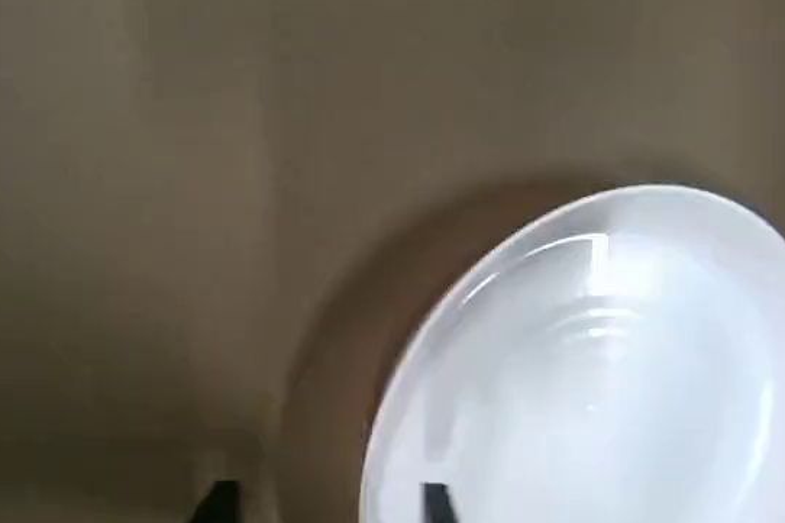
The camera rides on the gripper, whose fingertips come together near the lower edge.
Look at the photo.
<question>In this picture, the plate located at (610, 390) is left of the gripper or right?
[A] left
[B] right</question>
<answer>B</answer>
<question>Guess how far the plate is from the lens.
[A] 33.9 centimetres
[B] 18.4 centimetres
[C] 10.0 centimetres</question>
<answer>B</answer>
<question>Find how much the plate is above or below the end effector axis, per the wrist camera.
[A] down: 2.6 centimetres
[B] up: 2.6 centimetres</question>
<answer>B</answer>
